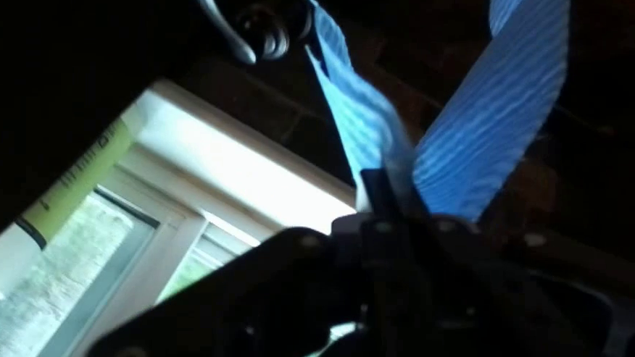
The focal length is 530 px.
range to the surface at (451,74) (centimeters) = 57.7
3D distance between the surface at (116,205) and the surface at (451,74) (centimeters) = 37.3
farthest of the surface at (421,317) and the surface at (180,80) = surface at (180,80)
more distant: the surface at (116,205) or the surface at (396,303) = surface at (116,205)
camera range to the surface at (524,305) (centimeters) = 9.6
